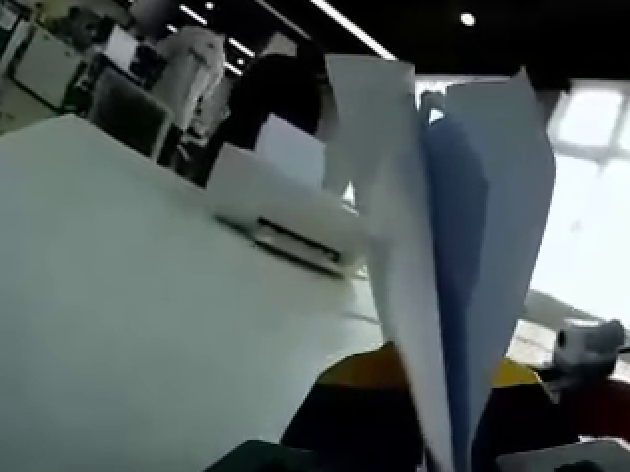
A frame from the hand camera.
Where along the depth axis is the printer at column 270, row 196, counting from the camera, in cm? 90.3
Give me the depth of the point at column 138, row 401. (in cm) 22.2
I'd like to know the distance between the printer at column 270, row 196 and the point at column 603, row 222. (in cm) 257.5
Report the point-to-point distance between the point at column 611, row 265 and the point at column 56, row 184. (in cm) 292.6
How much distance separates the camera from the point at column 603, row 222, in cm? 243.4
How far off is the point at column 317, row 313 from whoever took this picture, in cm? 60.7
